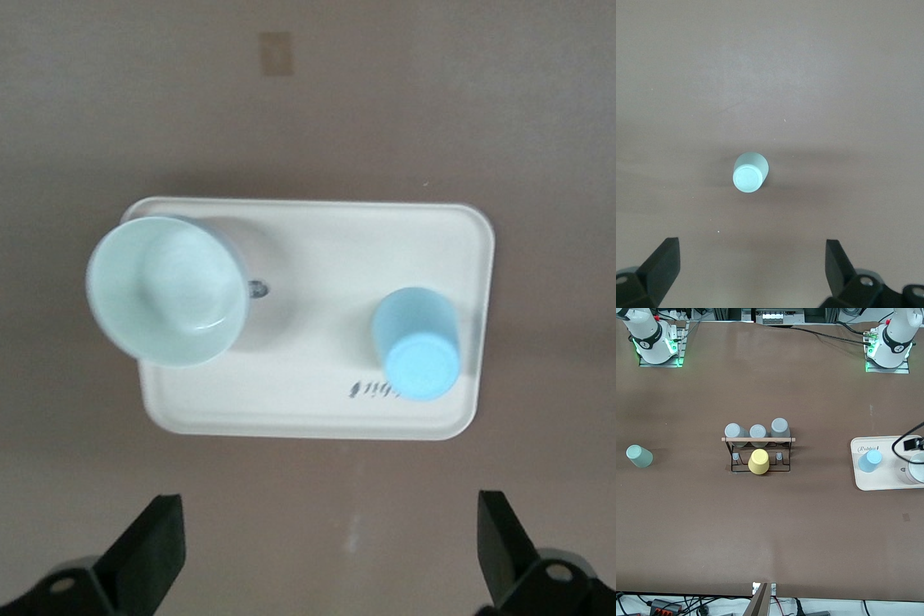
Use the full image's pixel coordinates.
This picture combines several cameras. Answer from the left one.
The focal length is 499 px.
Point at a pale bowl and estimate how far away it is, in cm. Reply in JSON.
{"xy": [164, 290], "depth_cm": 40.8}
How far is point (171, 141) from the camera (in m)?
0.388
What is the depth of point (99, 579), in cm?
11.0
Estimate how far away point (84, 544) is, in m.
0.527
